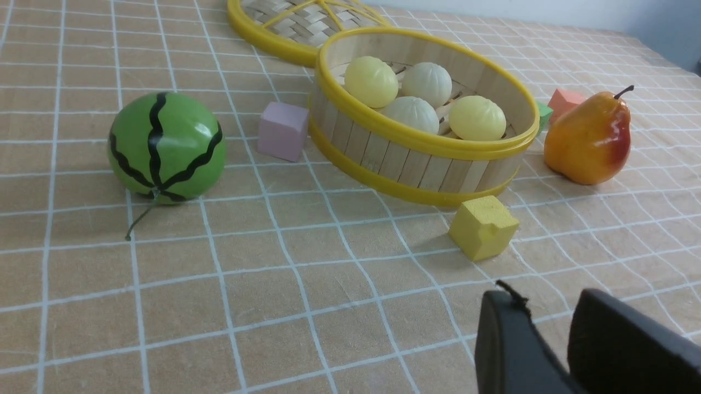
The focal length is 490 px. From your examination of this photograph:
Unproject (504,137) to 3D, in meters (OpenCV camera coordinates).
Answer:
(0.149, -0.065, 0.488)

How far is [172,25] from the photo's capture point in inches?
22.51

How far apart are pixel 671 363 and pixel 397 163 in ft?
1.083

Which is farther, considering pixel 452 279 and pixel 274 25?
pixel 274 25

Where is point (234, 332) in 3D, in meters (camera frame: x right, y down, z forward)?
(-0.071, 0.077, 0.295)

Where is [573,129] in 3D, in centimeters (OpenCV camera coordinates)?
(21.6, -7.3, 48.8)

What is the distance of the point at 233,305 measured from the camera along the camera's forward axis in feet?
1.012

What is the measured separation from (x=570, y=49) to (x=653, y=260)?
21.22 inches

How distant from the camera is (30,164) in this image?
356 millimetres

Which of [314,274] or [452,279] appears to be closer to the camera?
[314,274]

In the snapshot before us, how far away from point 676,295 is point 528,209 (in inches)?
5.63

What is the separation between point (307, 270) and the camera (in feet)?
1.129

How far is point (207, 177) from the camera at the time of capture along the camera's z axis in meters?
0.340

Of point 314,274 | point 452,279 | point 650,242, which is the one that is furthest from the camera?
point 650,242

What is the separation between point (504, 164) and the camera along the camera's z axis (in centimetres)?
43.3

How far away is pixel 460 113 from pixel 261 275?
0.242m

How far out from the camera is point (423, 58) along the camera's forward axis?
22.29 inches

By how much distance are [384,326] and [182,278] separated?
13.3cm

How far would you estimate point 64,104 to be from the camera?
1.368 ft

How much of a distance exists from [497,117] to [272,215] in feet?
0.754

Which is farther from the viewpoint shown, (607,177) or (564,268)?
(607,177)

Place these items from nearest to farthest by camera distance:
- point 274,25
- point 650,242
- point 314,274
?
1. point 314,274
2. point 650,242
3. point 274,25

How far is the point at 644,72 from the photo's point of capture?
2.915 ft
